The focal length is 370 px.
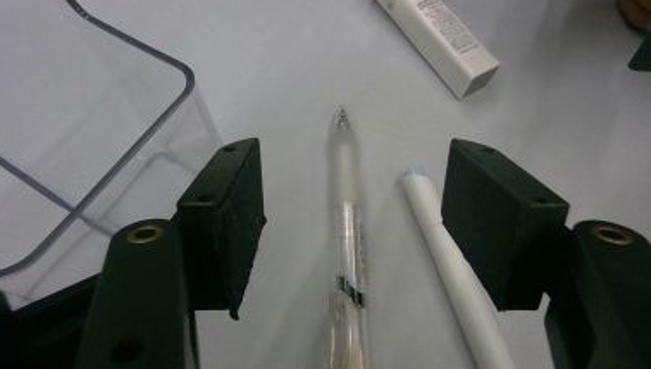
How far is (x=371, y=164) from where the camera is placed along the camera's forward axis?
0.591 ft

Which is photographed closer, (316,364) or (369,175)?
(316,364)

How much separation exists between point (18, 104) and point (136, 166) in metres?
0.079

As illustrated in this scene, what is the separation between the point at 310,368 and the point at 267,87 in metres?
0.137

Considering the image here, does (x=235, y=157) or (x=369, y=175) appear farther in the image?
(x=369, y=175)

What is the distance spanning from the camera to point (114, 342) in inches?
1.91

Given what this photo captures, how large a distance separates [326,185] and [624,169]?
0.477 ft

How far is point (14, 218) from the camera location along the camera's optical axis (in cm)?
16.7

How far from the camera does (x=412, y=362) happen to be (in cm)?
14.4

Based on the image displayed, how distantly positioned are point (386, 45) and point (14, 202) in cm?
20.2

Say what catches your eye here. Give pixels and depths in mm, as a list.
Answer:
- marker (457,283): 148 mm
- tube (431,30): 190 mm
- box (68,123): 189 mm
- pen (347,237): 165 mm

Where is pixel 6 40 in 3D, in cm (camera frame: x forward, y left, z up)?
(21.2, 18.3, 8.2)

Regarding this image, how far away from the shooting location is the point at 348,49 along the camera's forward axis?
210 millimetres

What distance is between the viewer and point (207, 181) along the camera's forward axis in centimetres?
8.0

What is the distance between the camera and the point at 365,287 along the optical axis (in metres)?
0.156

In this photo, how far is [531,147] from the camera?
0.606ft

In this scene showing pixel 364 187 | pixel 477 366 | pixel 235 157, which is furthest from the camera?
pixel 364 187

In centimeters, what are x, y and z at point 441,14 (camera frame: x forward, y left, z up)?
(19.2, -6.0, 8.8)
